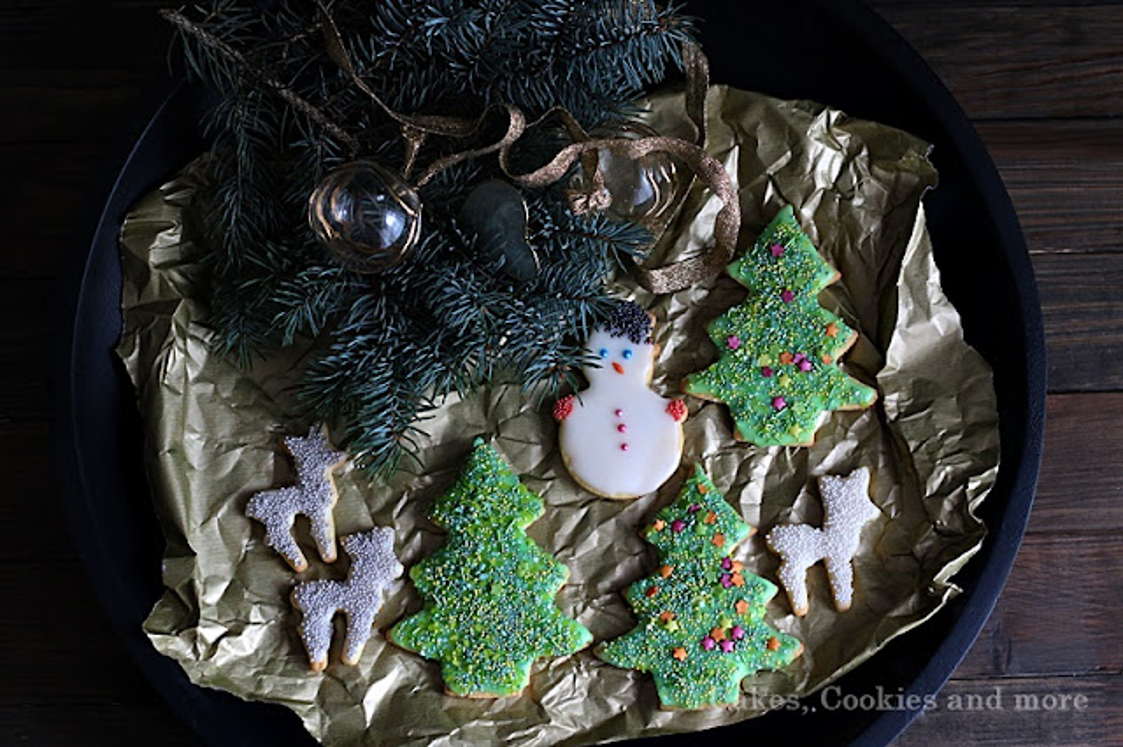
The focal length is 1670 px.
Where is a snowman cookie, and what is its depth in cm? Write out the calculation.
Position in the image: (622, 414)
Edges: (618, 497), (625, 302)
Size in pixels = √((625 - 618)² + (497 - 302)²) = 195 px
True size ≈ 7.6 cm
Distance = focal length · true size / size in pixels = 1670 · 7.6 / 195 = 65.1 cm
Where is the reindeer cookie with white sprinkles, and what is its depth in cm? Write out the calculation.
Position in the image: (825, 540)
Edges: (792, 609), (864, 469)
Size in pixels = √((864 - 792)² + (609 - 469)²) = 157 px
True size ≈ 6.0 cm
Distance = focal length · true size / size in pixels = 1670 · 6.0 / 157 = 63.8 cm
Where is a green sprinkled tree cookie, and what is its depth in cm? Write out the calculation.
Position in the image: (488, 588)
Edges: (479, 439), (490, 697)
Size in pixels = √((490 - 479)² + (697 - 439)²) = 258 px
True size ≈ 9.9 cm
Distance = focal length · true size / size in pixels = 1670 · 9.9 / 258 = 64.1 cm
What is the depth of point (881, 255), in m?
0.66
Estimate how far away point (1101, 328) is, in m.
0.71
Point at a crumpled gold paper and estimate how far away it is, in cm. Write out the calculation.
Position in the image: (583, 528)
Edges: (169, 556), (983, 367)
Size in pixels = √((983 - 169)² + (556 - 367)²) = 836 px
True size ≈ 32.5 cm
Distance = focal length · true size / size in pixels = 1670 · 32.5 / 836 = 64.9 cm
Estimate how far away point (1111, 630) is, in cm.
69.2
